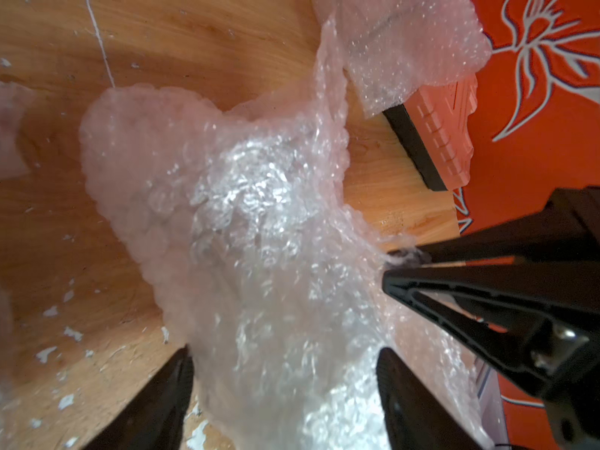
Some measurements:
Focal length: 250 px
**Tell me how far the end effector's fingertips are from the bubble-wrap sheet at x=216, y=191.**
Approximately 64 mm.

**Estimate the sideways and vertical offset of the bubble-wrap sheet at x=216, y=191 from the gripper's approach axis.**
Left: 23 mm; up: 58 mm.

